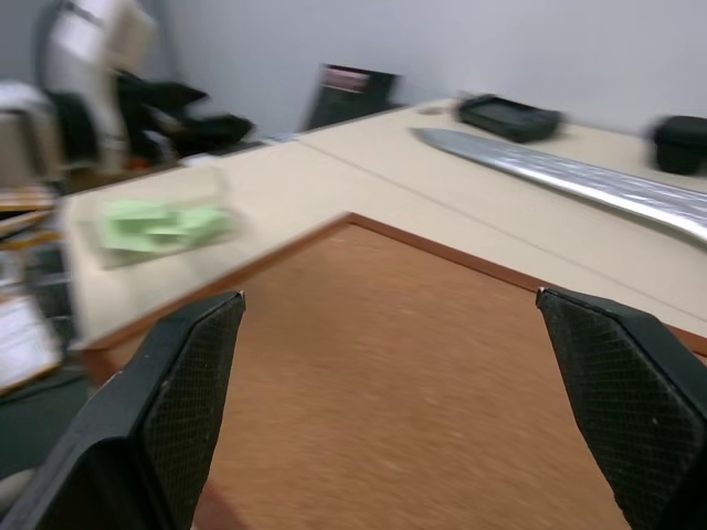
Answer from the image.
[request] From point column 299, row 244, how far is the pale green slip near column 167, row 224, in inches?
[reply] 6.8 inches.
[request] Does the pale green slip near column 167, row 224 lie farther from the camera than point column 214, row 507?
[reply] Yes.
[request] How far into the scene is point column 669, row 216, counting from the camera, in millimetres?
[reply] 396 millimetres.
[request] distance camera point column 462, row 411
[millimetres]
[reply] 248 millimetres.
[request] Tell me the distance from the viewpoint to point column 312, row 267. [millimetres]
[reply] 394 millimetres.
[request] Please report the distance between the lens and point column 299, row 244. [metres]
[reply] 0.431 metres.
